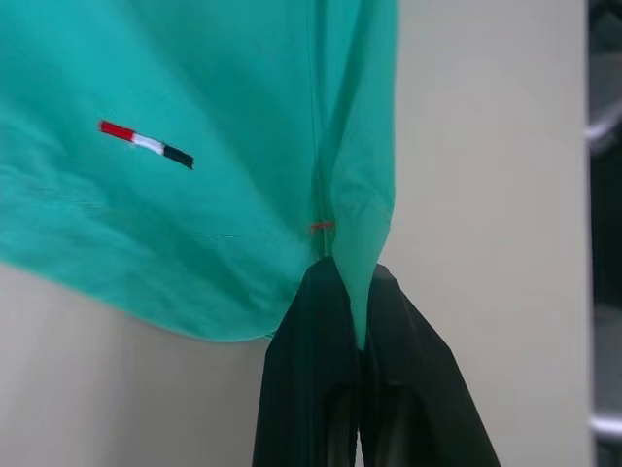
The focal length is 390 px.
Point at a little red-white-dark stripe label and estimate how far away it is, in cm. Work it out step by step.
Location: (146, 144)
Opposite edges: (99, 123), (192, 162)
Span in the image = √((192 - 99)² + (162 - 123)²) = 101 px
Real span ≈ 3.1 cm
Depth = focal length × real span / span in the image = 390 × 3.1 / 101 = 12.0 cm
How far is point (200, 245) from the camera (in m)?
0.113
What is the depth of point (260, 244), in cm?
10.9
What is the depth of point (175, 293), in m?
0.108
